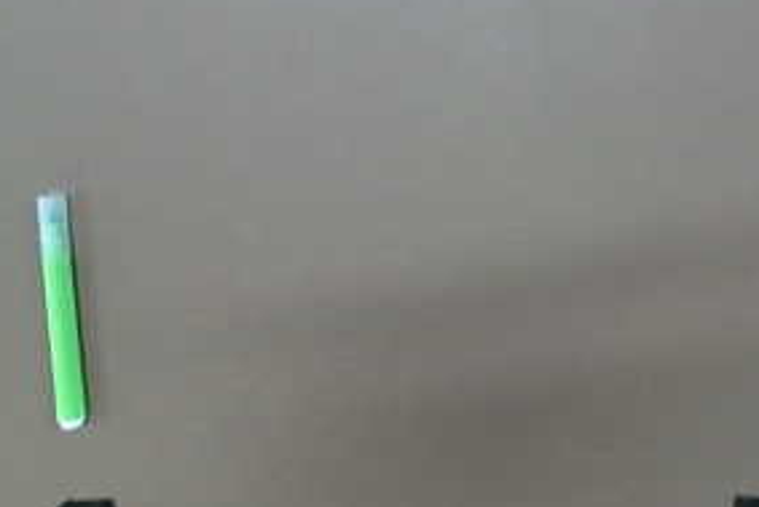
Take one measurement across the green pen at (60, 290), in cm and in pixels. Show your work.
Physical span ≈ 13.1 cm
Opposite edges: (52, 193), (73, 428)
Apparent span = √((73 - 52)² + (428 - 193)²) = 236 px
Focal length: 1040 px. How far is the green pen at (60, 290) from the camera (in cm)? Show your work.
Depth = focal length × physical span / apparent span = 1040 × 13.1 / 236 = 57.7 cm
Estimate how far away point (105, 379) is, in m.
0.573
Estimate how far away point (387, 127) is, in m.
0.549
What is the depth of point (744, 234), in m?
0.548
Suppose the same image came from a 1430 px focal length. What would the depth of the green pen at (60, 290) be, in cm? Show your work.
Depth = focal length × physical span / apparent span = 1430 × 13.1 / 236 = 79.4 cm
